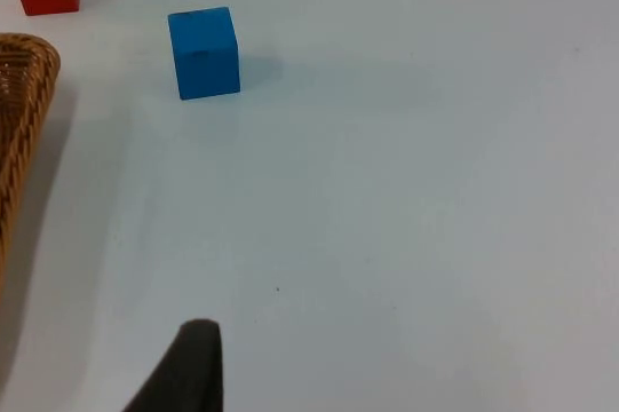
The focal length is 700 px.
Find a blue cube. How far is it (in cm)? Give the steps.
Pixel: (204, 54)
Opposite edges: (199, 9), (212, 96)
Apparent size = √((212 − 199)² + (96 − 9)²) = 88 px
Physical size ≈ 6.9 cm
Distance = focal length × physical size ÷ apparent size = 700 × 6.9 ÷ 88 = 54.9 cm
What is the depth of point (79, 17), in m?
0.642
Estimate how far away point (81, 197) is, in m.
0.504
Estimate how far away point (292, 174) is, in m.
0.512
